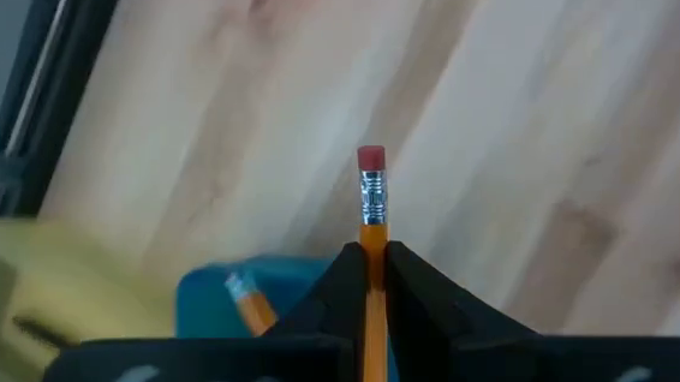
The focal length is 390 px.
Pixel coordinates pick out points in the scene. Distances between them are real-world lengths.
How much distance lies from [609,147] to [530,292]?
0.307ft

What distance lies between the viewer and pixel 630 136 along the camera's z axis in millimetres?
215

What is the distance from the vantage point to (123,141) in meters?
0.27

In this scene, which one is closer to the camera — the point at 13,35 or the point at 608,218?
the point at 608,218

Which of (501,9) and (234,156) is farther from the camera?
(234,156)

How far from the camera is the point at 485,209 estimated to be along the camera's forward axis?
23.1cm

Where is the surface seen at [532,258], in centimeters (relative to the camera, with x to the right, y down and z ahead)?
(11.3, 4.0, 22.7)

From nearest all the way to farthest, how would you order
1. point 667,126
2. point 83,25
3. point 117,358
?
point 117,358, point 667,126, point 83,25

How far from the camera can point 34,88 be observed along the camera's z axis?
0.27 m

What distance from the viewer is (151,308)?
257 millimetres

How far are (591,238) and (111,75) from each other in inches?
13.00

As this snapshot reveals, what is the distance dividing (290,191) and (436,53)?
4.88 inches

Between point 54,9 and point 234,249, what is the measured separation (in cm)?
20.8

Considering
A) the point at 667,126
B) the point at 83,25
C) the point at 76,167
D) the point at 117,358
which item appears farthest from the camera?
the point at 76,167

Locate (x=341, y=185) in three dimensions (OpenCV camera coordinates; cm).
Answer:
(0.1, -0.3, 24.7)

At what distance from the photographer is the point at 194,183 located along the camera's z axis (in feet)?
0.87

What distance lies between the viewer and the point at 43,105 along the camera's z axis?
0.27 m

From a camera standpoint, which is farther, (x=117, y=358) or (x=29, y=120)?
(x=29, y=120)

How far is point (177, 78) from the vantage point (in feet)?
0.87

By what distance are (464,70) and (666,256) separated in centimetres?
15.3

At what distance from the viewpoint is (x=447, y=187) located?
235 mm

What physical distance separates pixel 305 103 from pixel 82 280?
17.6 cm

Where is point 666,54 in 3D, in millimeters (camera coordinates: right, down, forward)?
(176, -74, 210)
